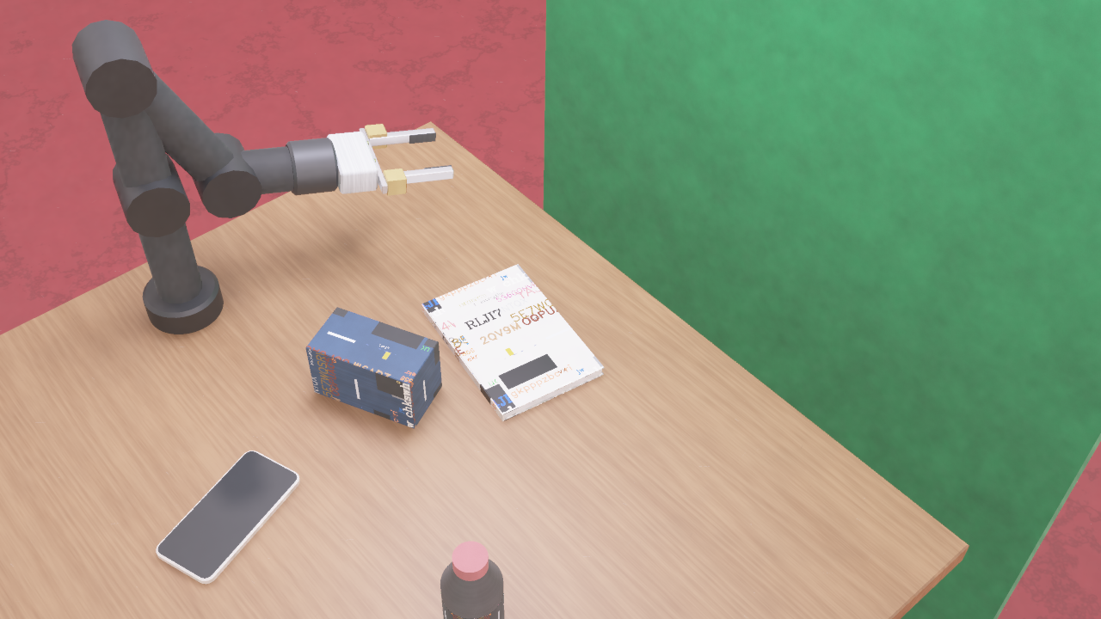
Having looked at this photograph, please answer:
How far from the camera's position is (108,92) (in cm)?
108.6

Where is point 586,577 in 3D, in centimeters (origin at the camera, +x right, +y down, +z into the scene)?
(3.4, 25.2, 112.2)

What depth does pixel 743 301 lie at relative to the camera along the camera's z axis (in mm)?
1609

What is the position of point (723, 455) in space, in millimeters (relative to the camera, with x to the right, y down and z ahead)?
(178, 150, 1221)

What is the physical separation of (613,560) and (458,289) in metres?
0.39

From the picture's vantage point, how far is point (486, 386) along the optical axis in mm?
1264

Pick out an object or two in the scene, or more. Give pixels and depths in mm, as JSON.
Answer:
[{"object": "bottle", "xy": [472, 585], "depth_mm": 985}, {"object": "box", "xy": [375, 367], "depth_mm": 1199}]

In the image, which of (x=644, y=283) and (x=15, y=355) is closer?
(x=15, y=355)

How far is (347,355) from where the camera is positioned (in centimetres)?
120.9

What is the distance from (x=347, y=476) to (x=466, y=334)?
0.21 meters

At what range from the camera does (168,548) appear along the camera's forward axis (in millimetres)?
1127

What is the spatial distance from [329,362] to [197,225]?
1395 millimetres

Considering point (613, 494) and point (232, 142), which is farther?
point (232, 142)

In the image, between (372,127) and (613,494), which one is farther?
(372,127)

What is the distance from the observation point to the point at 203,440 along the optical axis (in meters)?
1.22

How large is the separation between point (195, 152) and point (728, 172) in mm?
656

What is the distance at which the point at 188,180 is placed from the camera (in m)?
2.59

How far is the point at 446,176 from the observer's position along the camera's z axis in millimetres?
1329
